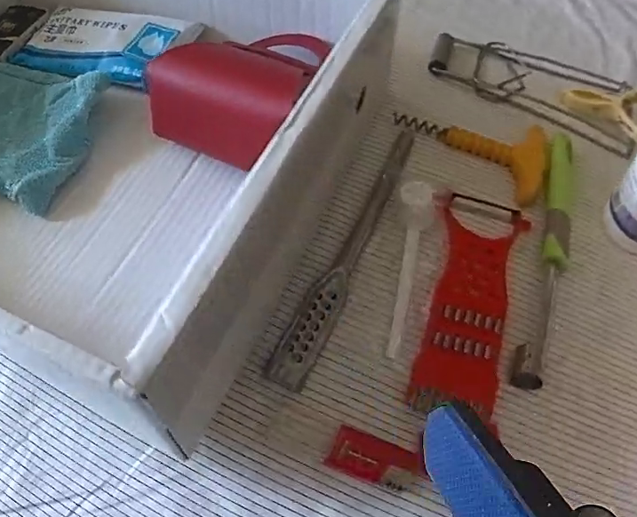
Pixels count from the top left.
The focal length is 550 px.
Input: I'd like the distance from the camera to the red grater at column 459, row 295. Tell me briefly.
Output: The red grater at column 459, row 295 is at a depth of 0.320 m.
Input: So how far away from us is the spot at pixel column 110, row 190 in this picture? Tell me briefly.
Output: Looking through the camera, the spot at pixel column 110, row 190 is about 0.360 m away.
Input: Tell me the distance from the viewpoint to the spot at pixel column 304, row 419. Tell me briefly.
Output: The distance between the lens and the spot at pixel column 304, row 419 is 0.287 m.
